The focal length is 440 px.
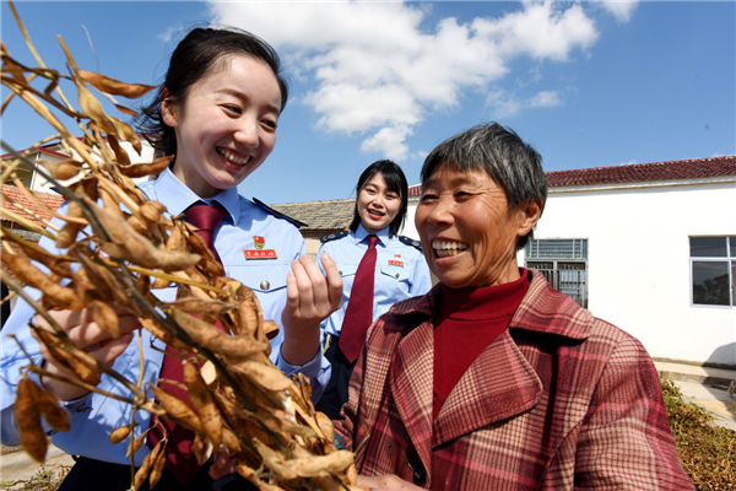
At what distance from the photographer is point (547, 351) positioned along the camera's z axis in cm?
138

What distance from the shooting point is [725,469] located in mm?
2898

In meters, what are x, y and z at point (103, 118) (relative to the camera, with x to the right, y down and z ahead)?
(-0.41, -0.20, 0.68)

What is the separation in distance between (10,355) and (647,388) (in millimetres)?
1613

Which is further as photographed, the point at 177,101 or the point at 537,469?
the point at 177,101

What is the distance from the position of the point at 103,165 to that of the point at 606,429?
4.17ft

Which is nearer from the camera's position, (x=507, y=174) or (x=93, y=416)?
(x=93, y=416)

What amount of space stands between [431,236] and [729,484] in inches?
104

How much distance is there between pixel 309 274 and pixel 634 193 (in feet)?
41.1

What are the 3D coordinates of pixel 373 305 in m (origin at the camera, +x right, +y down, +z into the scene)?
(0.05, 0.51, 3.79)

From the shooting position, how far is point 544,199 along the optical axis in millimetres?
1677

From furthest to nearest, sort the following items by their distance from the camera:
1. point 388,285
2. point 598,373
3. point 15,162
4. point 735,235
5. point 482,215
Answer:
1. point 735,235
2. point 388,285
3. point 482,215
4. point 598,373
5. point 15,162

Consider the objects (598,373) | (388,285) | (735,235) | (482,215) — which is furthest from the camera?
(735,235)

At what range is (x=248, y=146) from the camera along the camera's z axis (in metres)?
1.50

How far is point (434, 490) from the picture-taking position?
4.37ft

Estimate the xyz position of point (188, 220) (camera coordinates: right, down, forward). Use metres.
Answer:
(-0.65, -0.09, 1.59)

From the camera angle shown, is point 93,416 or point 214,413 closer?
point 214,413

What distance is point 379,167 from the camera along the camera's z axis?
405 cm

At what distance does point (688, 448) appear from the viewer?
11.0ft

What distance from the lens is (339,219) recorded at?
53.9 feet

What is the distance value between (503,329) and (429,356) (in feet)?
0.90

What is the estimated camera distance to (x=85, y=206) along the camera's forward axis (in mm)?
467

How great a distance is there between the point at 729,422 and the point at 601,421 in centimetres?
586
